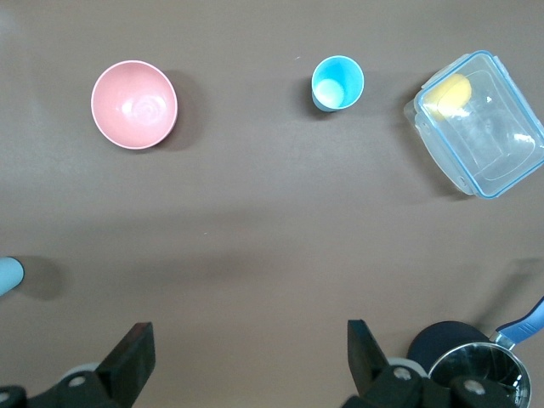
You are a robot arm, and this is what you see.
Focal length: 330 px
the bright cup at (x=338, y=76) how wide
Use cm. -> Roughly 8.0cm
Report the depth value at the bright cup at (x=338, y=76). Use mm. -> Roughly 534mm
